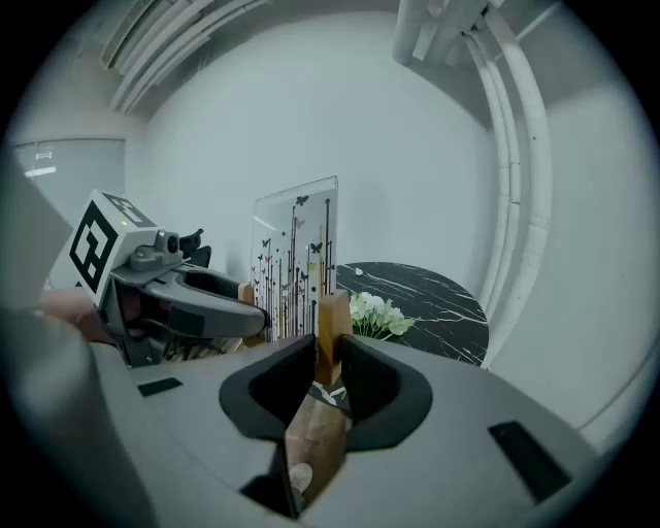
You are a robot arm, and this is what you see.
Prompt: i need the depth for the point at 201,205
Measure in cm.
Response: 110.0

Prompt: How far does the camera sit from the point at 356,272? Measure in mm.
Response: 805

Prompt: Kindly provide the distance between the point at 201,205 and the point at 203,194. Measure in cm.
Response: 10.7

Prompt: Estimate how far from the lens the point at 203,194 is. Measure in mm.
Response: 1055

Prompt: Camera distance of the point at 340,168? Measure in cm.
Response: 79.4

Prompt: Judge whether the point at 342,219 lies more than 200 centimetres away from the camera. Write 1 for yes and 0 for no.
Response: 0

